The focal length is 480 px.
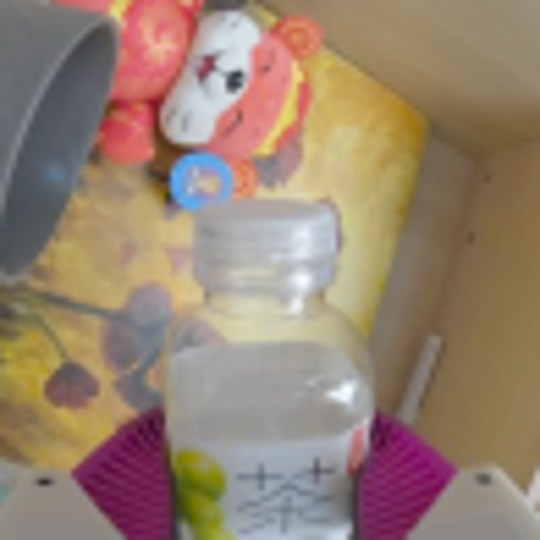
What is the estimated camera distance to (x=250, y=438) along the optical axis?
4.20 inches

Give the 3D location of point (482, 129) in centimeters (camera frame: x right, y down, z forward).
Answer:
(26.0, -16.5, 53.0)

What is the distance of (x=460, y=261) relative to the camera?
58.7 cm

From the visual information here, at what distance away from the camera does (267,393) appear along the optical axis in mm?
108

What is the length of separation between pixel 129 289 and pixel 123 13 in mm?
228

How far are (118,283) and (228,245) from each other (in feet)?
1.036

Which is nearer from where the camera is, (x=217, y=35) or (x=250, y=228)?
(x=250, y=228)

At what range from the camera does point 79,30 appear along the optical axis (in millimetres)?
98

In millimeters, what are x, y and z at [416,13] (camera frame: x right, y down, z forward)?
(135, -227, 376)

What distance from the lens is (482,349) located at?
0.491 m

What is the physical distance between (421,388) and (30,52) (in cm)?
55.2

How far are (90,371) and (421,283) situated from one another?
1.320 feet

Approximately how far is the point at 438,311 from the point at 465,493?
20.66 inches

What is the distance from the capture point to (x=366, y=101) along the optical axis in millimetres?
510

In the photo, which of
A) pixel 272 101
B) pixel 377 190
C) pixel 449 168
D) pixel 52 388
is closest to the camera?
pixel 272 101

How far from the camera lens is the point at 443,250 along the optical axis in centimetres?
60.0

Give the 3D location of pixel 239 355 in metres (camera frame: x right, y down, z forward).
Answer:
(-0.007, 0.020, 0.110)

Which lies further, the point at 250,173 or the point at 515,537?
the point at 250,173

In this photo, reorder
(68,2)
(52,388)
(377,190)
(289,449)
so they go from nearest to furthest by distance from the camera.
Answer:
(289,449)
(68,2)
(52,388)
(377,190)

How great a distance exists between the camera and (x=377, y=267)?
53.0 centimetres

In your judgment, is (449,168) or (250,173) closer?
(250,173)

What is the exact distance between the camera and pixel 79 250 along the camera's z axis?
384mm

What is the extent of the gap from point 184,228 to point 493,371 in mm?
344
